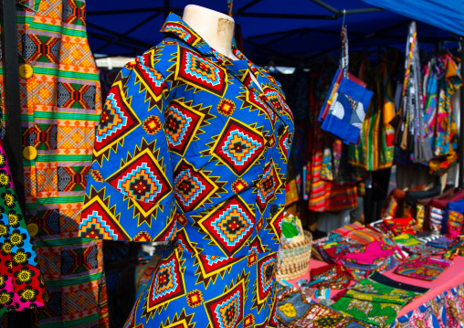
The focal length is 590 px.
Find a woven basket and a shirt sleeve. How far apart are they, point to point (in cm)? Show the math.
Woven basket: at (295, 259), depth: about 177.5 cm
Shirt sleeve: at (131, 163), depth: about 108.8 cm
Gap across the image: about 47.5 cm
Depth gap = 177.5 - 108.8 = 68.7 cm
Straight-line distance = sqrt(gap across the image^2 + depth gap^2) = sqrt(47.5^2 + 68.7^2) = 83.5 cm
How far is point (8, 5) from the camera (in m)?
1.142
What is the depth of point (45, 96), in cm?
126.0
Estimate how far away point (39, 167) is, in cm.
126.1
